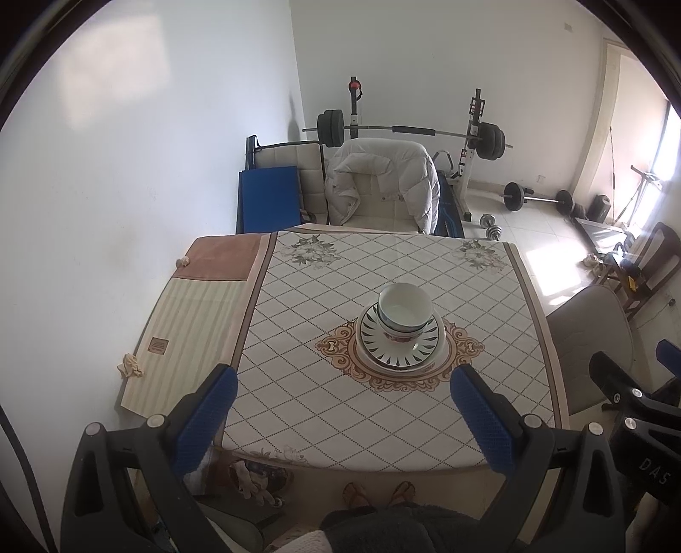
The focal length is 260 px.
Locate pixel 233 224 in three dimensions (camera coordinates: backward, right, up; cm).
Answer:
(-120.5, -54.3, 32.7)

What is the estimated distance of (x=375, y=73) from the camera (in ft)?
5.32

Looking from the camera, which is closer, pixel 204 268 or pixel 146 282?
pixel 146 282

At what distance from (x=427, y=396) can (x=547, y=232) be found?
2.42m

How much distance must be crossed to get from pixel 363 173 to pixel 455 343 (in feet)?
3.13

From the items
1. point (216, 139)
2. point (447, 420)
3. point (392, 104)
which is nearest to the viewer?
point (447, 420)

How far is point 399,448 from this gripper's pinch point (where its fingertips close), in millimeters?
446

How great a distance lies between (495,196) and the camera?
2.27m

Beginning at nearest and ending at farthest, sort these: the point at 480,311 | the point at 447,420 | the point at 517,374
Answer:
the point at 447,420
the point at 517,374
the point at 480,311

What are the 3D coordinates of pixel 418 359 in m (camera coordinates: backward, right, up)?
(-0.539, 0.166, -0.152)

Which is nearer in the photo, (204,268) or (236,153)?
(204,268)

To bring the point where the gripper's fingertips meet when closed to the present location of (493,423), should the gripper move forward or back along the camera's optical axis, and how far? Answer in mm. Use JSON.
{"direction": "back", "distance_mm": 56}

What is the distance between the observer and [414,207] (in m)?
1.24

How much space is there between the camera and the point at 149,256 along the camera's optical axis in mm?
668

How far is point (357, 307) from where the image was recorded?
67.4 centimetres

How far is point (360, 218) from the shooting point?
137.5cm

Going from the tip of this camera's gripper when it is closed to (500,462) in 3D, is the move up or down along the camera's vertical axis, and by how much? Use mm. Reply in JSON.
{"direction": "down", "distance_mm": 27}

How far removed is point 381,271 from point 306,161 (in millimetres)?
852

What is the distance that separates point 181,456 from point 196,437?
12 mm

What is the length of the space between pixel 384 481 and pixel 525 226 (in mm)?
2353

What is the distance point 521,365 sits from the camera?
0.53 m

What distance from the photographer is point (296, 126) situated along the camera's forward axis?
1.89 m

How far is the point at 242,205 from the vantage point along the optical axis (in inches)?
48.16

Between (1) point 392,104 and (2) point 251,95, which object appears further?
(1) point 392,104

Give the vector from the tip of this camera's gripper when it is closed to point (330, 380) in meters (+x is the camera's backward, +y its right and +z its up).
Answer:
(-0.427, -0.026, -0.168)

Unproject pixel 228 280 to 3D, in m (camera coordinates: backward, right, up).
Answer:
(-0.764, -0.354, 0.028)

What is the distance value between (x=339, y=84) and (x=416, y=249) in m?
1.92
